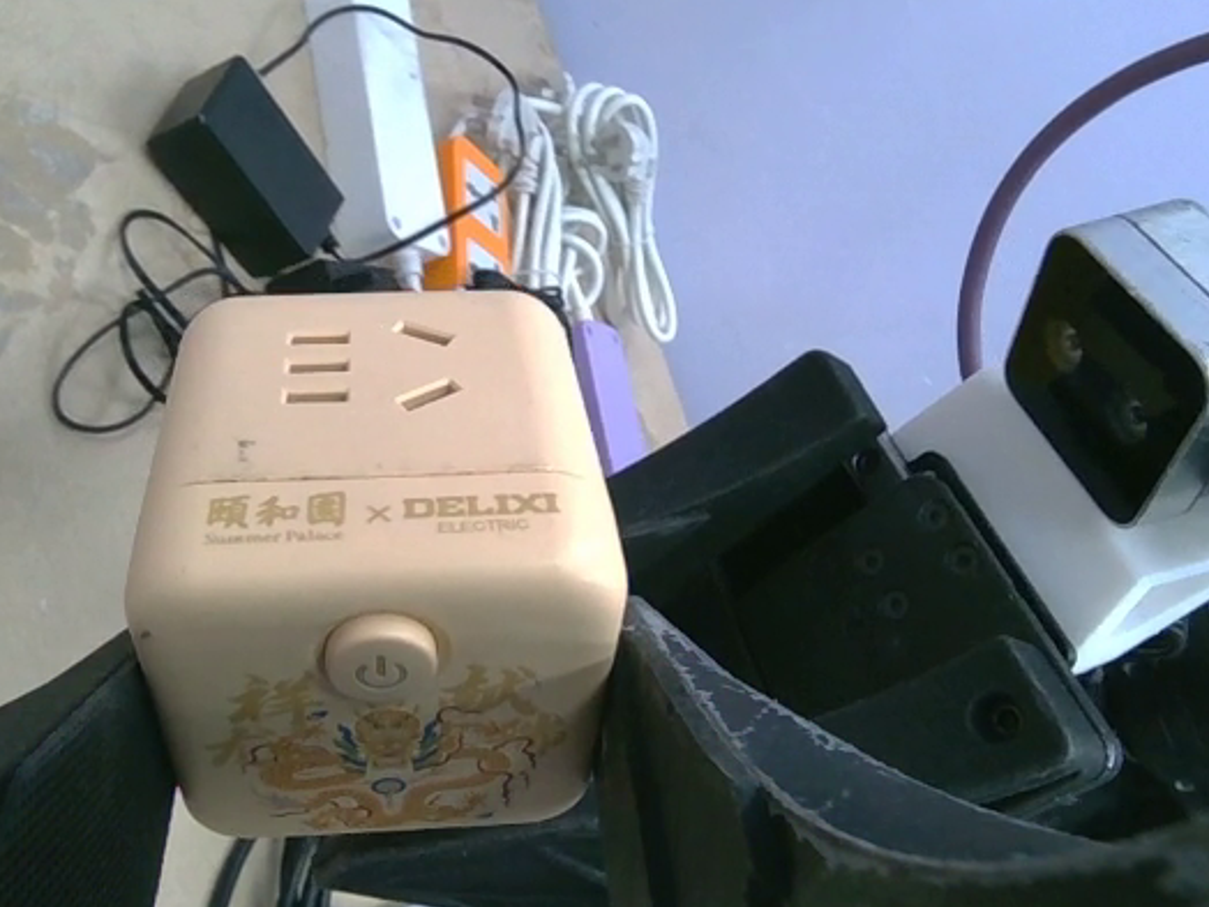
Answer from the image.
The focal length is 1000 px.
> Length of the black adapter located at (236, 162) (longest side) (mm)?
77 mm.
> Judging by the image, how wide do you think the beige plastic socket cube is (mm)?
54 mm.
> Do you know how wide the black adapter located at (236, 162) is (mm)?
51 mm.
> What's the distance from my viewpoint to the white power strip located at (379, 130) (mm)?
459 mm.
